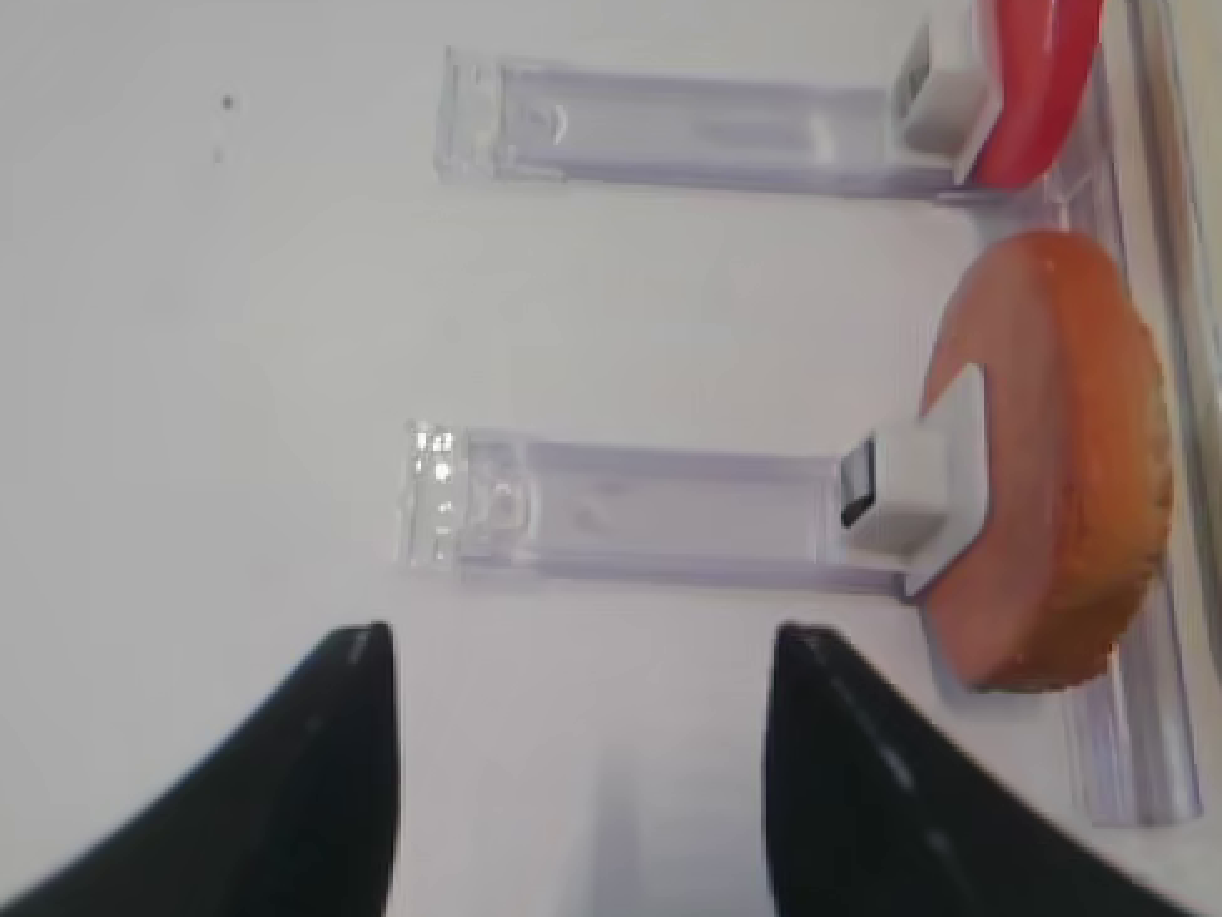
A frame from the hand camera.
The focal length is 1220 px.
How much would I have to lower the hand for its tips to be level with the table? 17.1 cm
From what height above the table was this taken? 29.3 cm
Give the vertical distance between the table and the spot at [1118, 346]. 9.9 cm
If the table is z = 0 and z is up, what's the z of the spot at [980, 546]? 5.5 cm
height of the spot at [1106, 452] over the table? 9.7 cm
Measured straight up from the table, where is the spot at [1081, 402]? 9.7 cm
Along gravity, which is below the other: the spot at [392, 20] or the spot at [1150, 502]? The spot at [392, 20]
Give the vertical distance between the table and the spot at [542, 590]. 0.0 cm
